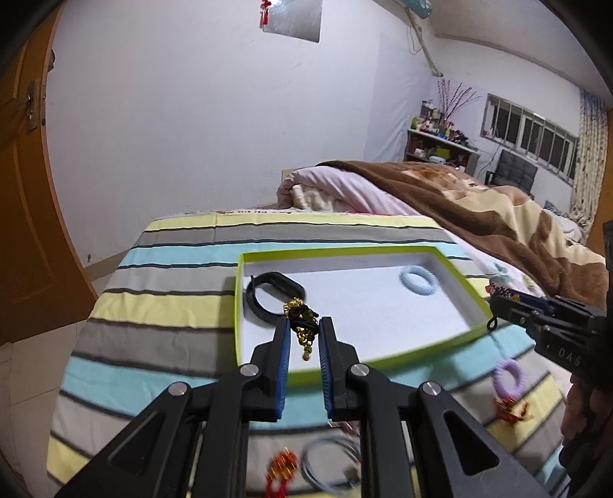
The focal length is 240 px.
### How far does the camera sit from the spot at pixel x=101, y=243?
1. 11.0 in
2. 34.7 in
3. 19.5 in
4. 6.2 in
2. 34.7 in

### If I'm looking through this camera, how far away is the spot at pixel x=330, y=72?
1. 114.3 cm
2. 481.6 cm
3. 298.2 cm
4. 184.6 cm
1. 114.3 cm

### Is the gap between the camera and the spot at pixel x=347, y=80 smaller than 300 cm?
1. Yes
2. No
1. Yes

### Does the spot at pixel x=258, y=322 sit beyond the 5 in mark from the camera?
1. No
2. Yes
2. Yes

